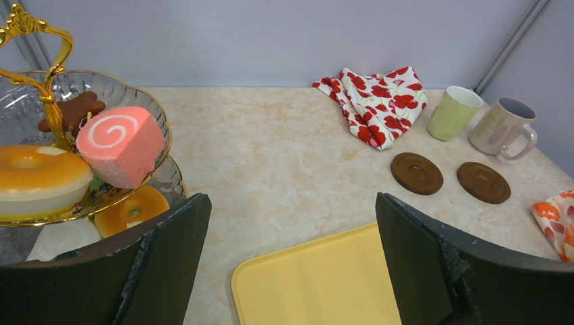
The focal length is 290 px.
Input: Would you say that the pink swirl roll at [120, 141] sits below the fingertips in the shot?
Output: no
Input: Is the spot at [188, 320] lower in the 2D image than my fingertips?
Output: yes
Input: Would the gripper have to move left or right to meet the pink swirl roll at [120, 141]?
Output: left
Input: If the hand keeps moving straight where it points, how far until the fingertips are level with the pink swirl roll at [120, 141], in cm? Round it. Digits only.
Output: 7
